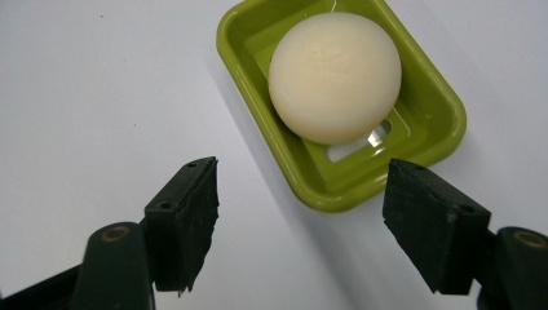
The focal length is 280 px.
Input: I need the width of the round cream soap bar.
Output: 6.7cm.
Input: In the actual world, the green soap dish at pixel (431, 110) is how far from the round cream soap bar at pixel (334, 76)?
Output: 5.8cm.
